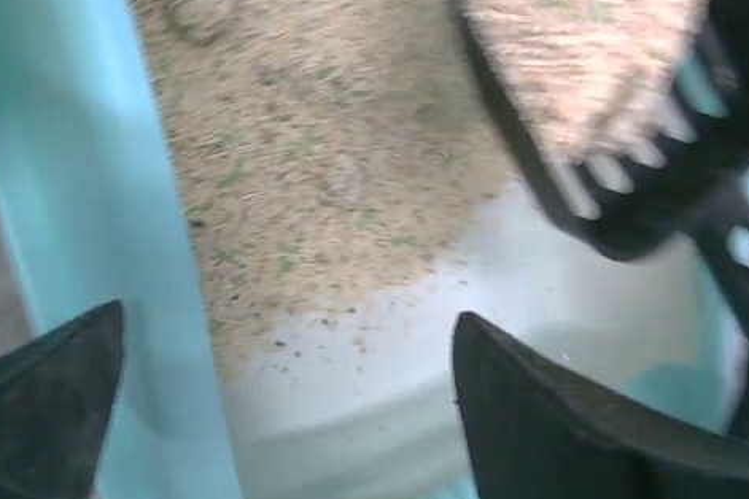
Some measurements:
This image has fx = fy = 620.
how far do the fingers have to go forward to get to the teal litter box at <37, 19>
Measure in centimetres. Round it. -> 6
Within 4.9 centimeters, is the end effector aimed at the teal litter box at <37, 19>? -> no
